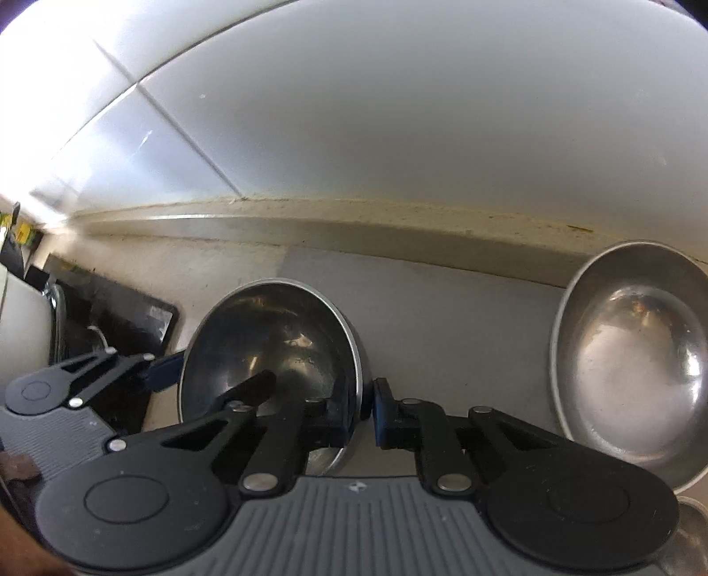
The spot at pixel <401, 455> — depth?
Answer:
Close to 6.4 inches.
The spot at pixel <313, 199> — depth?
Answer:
Close to 8.0 inches.
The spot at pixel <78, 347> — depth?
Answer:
Close to 10.0 inches.
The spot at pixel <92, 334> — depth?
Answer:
Close to 11.5 inches.
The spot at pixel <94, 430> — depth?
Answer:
Close to 3.9 inches.
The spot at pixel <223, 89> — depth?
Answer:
Close to 5.0 inches.
